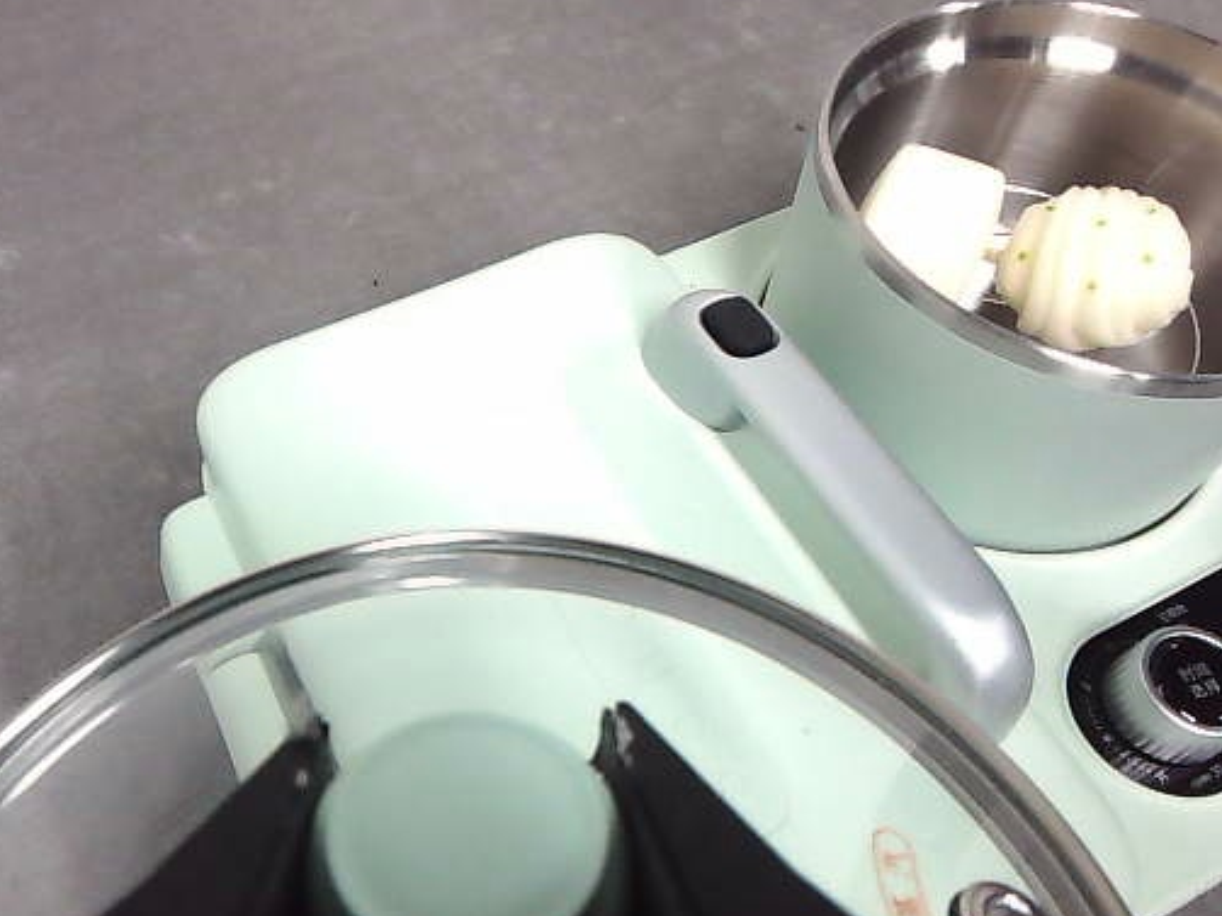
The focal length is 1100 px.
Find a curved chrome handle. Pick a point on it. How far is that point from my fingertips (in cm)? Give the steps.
Where the fingertips would meet: pixel (476, 750), depth ~ 12.3 cm
Curved chrome handle: pixel (931, 606), depth ~ 25.7 cm
Forward = object depth - fingertip depth = 25.7 - 12.3 = 13.4 cm
Right of the fingertips ~ 10.7 cm
Down from the fingertips ~ -0.2 cm
Distance = sqrt(forward**2 + right**2 + down**2) = sqrt(13.4**2 + 10.7**2 + (-0.2)**2) = 17.1 cm
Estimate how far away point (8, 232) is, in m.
0.50
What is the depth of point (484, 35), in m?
0.58
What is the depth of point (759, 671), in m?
0.16
